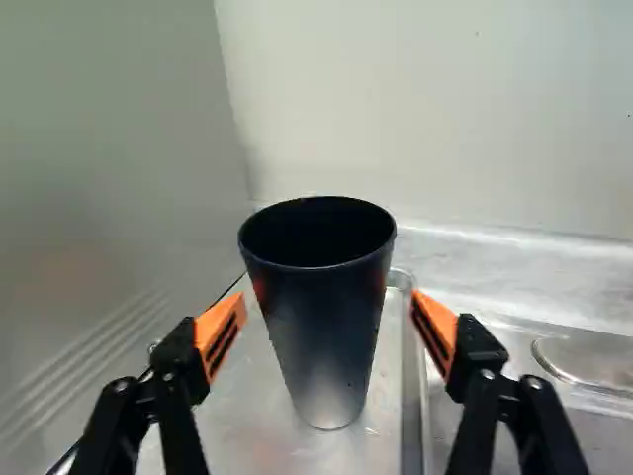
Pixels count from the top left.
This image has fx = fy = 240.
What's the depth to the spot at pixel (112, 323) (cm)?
17.6 cm.
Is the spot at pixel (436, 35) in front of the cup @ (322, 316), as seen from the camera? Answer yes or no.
No.
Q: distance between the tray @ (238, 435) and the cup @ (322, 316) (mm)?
157 mm.
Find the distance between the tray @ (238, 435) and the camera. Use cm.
19.0 cm.
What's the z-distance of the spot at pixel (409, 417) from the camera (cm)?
19.2 cm.
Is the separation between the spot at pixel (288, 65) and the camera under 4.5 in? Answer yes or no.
No.
